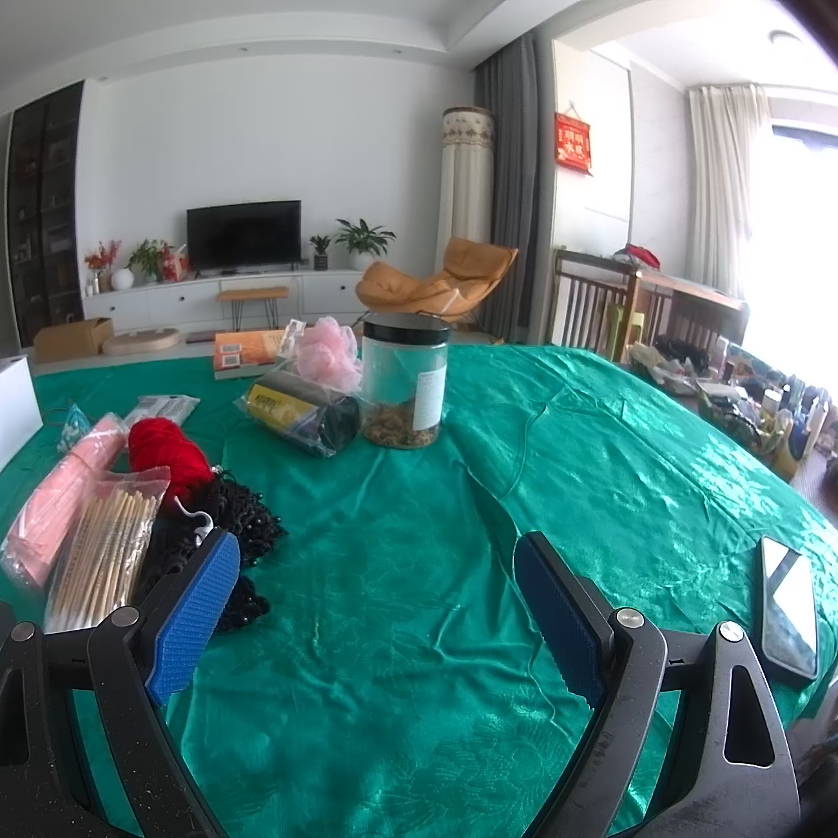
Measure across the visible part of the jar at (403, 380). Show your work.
True size ≈ 7.7 cm
Edges: (363, 377), (444, 384)
Apparent size = √((444 - 363)² + (384 - 377)²) = 81 px
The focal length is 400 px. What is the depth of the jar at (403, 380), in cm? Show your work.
Depth = focal length · true size / apparent size = 400 · 7.7 / 81 = 38.0 cm
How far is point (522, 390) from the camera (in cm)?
53.8
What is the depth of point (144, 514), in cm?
22.0
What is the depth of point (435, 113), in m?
2.386
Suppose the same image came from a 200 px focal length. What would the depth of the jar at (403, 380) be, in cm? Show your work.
Depth = focal length · true size / apparent size = 200 · 7.7 / 81 = 19.0 cm
